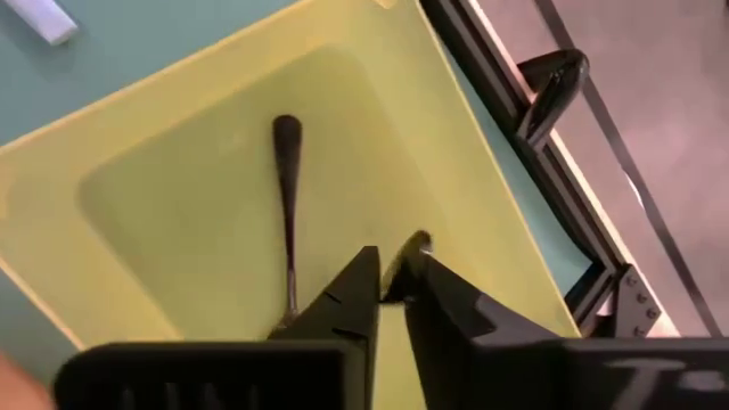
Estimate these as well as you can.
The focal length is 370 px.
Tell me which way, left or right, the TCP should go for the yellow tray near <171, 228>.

left

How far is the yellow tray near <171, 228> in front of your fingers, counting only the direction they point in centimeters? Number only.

8.0

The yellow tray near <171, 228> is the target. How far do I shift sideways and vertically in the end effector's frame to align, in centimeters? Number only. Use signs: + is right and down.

[-11.1, 2.3]

